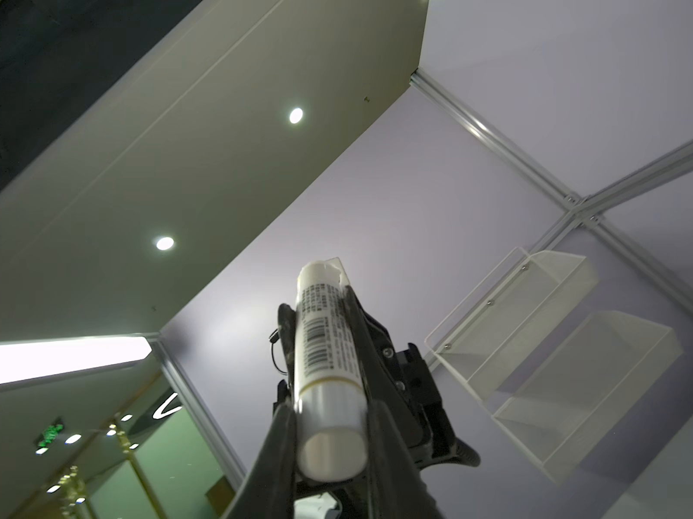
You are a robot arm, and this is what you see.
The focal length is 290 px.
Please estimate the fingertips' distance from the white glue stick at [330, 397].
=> ~1.5 cm
